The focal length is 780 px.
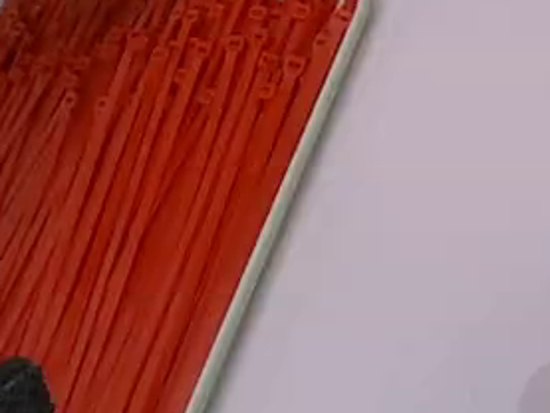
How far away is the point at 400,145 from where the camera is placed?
0.34 m

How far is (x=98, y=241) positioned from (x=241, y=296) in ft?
0.29

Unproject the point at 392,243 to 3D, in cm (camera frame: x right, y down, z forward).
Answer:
(4.9, 1.5, 32.6)

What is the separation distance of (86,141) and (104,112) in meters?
0.02

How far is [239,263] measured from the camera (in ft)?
1.15

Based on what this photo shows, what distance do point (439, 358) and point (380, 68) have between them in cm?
14.1

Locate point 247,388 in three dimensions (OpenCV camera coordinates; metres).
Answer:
(-0.010, 0.073, 0.335)

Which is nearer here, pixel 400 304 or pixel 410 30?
pixel 400 304

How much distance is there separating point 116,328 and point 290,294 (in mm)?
82

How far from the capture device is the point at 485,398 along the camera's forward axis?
11.11 inches

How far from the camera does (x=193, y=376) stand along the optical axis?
13.41 inches

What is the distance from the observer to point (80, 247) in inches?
15.69

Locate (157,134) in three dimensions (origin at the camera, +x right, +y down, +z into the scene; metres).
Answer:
(-0.057, -0.037, 0.401)

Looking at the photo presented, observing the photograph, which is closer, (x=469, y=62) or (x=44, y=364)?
(x=469, y=62)

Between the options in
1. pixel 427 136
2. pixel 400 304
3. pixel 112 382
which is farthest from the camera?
pixel 112 382

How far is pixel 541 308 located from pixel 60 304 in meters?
0.22

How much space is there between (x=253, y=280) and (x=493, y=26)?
15.6 centimetres

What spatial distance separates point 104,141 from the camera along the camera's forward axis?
1.370 feet

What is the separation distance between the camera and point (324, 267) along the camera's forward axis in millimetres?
338

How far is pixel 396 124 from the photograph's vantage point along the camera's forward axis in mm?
347

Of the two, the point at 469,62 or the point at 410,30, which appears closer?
the point at 469,62

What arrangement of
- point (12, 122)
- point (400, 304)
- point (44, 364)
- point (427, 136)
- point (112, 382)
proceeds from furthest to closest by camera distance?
point (12, 122)
point (44, 364)
point (112, 382)
point (427, 136)
point (400, 304)

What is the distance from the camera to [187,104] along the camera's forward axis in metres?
0.40
